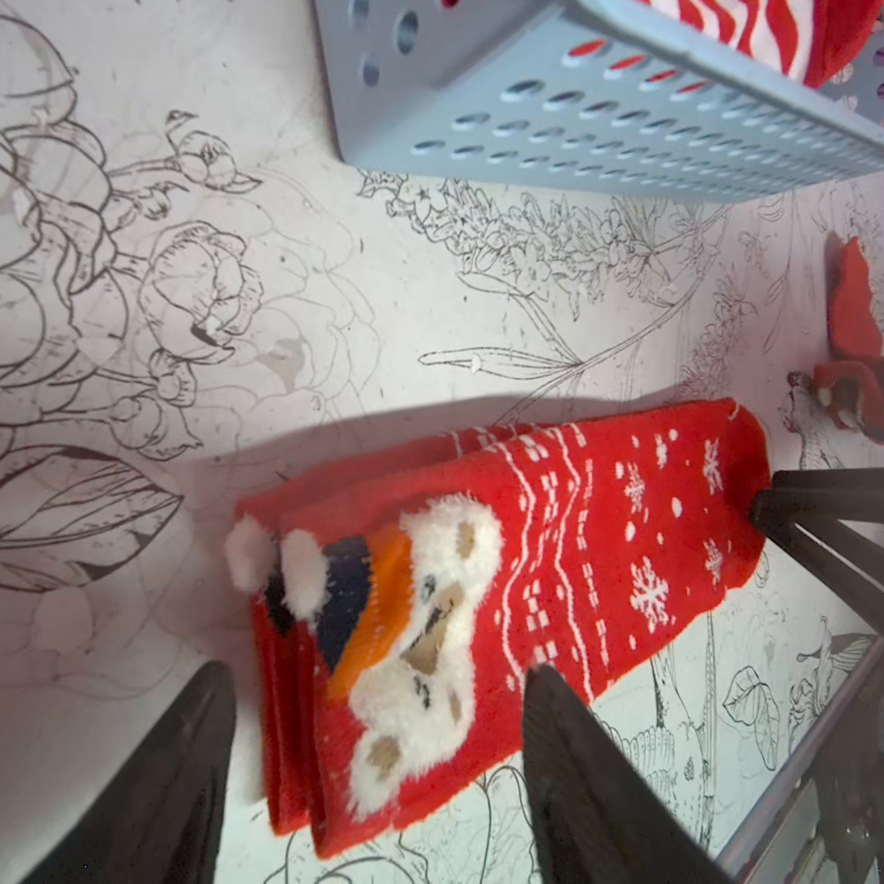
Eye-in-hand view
Input: Relative to the gripper's current aim, how far over and up or down is the basket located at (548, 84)?
1. 36 mm to the left, 88 mm down
2. 36 mm to the right, 88 mm down
3. 36 mm to the left, 88 mm up
4. 36 mm to the right, 88 mm up
Output: 4. 36 mm to the right, 88 mm up
Input: Tell me whether the jaws would still fall short of the basket once pushed 90 mm along their axis.
1. No
2. Yes
Output: 1. No
Input: Is the gripper pointing at the Santa-faced snowflake sock located at (553, 548) tightly enough, meaning within 30 mm?
1. Yes
2. No
Output: 2. No
Input: Let me know the depth of the Santa-faced snowflake sock located at (553, 548).
1. 170 mm
2. 265 mm
3. 110 mm
4. 71 mm
Output: 1. 170 mm
